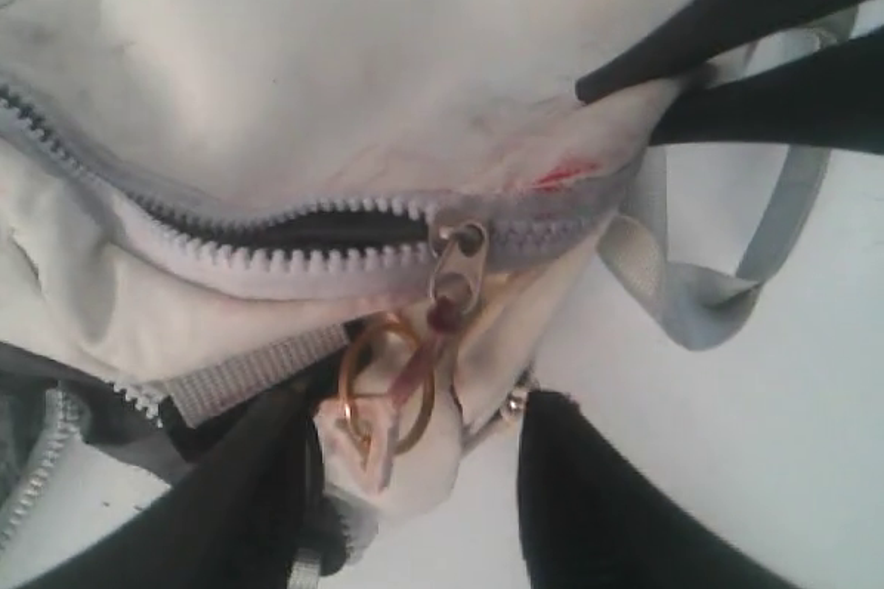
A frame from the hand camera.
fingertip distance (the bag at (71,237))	8.4 centimeters.
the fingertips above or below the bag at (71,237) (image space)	Below.
